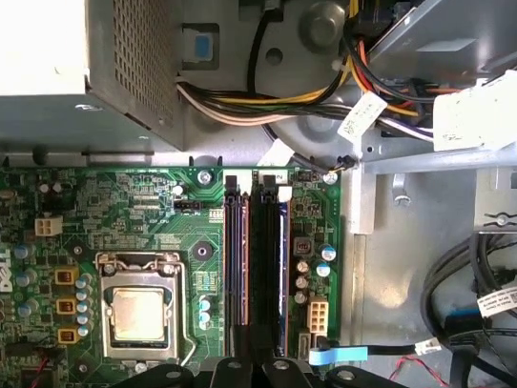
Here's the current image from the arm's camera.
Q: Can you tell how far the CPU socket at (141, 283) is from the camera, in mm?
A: 222 millimetres
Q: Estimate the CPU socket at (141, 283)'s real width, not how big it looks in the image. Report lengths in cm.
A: 4.6 centimetres
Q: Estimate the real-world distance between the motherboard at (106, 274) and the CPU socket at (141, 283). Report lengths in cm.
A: 2.3 centimetres
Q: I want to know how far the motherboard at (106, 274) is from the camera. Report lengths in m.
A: 0.226 metres
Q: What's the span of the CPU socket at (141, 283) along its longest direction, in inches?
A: 2.6 inches
